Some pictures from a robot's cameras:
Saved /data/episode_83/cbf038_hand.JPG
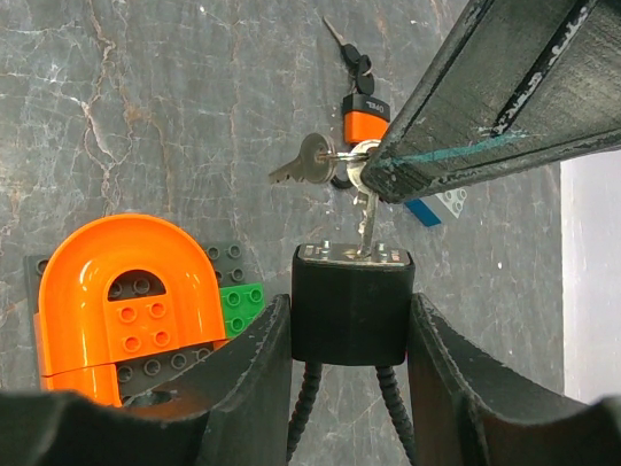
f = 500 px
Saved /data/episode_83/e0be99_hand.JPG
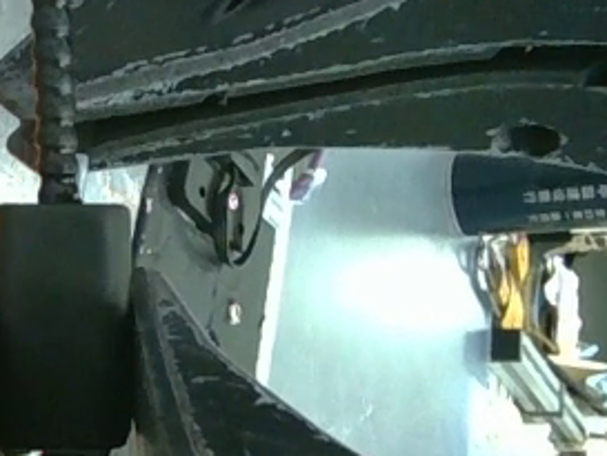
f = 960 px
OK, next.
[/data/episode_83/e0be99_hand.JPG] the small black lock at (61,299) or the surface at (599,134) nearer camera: the small black lock at (61,299)
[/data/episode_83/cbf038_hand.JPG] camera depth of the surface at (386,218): 45.4 centimetres
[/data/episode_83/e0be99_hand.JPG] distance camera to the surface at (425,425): 72.7 centimetres
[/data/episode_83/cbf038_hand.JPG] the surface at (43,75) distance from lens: 30.4 centimetres
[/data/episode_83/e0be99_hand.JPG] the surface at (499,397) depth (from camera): 89.3 centimetres
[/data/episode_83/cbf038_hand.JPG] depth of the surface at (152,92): 34.2 centimetres
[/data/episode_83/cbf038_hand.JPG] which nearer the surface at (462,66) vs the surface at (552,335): the surface at (462,66)
